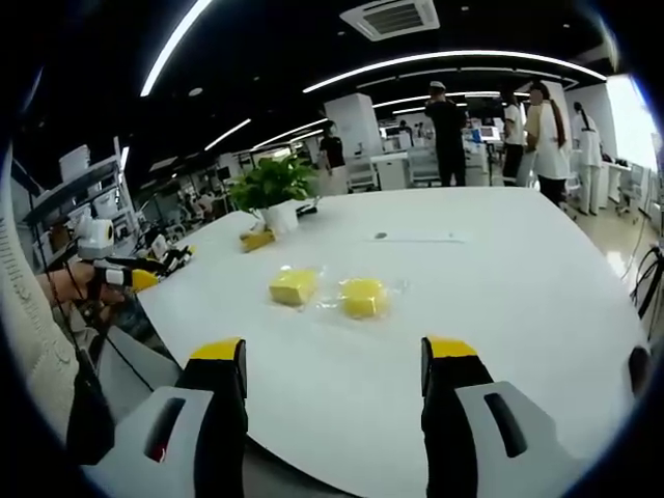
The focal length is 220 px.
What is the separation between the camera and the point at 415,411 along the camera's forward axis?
0.19 m

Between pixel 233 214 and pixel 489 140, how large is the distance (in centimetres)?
345.6

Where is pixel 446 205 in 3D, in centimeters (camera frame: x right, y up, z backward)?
(43.7, 15.1, -75.8)

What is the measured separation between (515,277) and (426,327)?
0.23 metres

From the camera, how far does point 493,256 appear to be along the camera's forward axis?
40.6cm

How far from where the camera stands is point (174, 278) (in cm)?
76.2

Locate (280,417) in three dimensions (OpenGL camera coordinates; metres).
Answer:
(-0.070, -0.228, -0.217)

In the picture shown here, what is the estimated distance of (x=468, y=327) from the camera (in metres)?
0.28

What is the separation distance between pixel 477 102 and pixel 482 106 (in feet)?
0.32

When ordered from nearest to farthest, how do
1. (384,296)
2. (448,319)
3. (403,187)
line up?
(448,319) < (384,296) < (403,187)

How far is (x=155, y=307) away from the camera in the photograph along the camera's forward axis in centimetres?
55.8

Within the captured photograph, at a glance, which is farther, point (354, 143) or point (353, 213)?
point (354, 143)

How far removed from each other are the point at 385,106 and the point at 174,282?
6.54 m

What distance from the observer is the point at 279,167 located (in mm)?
810

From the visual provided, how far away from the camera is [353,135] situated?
514.4cm

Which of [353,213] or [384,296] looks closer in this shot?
[384,296]

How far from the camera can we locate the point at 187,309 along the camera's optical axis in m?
0.51
